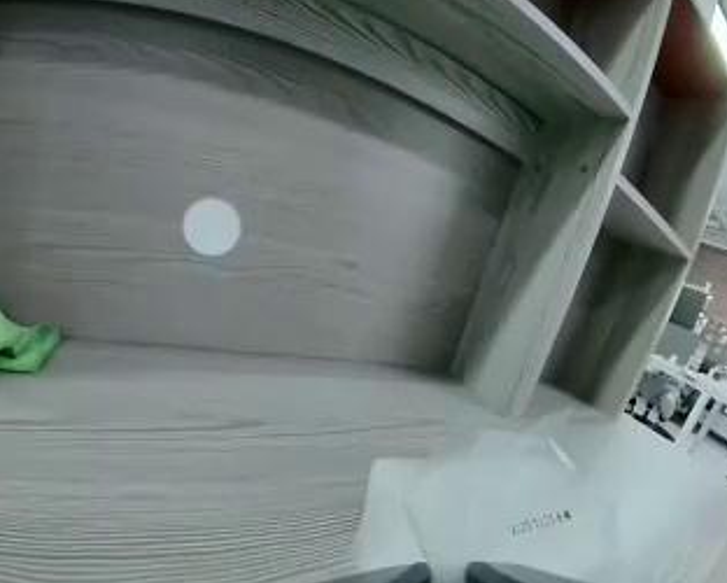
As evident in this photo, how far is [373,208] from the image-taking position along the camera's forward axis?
1.179ft

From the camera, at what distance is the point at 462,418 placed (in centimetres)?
31.0

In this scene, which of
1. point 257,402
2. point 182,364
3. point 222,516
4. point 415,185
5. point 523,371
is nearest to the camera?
point 222,516

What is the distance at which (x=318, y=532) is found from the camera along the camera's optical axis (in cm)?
14.8

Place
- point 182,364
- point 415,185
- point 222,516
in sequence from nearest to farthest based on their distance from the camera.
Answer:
point 222,516, point 182,364, point 415,185

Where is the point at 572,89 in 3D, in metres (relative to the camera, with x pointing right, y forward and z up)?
(0.175, 0.282, 0.197)

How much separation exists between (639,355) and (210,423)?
54.1cm

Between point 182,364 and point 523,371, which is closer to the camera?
point 182,364

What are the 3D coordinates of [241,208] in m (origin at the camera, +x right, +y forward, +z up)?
(-0.106, 0.320, 0.074)

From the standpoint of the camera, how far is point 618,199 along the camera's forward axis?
320 millimetres

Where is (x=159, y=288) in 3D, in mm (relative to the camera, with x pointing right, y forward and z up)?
(-179, 307, 10)

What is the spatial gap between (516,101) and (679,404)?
3.322m

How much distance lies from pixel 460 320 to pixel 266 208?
251 mm

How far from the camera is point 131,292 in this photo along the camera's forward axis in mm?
299

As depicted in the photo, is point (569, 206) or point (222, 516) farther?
point (569, 206)

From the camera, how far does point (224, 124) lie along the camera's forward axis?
0.299 meters

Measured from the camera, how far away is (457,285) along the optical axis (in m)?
0.413

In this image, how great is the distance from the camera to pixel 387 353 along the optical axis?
40.2 centimetres

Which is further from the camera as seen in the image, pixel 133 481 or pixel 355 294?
pixel 355 294

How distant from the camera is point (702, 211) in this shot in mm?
370

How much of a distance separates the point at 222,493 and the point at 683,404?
3587mm

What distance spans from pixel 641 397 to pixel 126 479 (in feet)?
11.560

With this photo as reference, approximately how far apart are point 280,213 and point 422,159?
0.487 ft
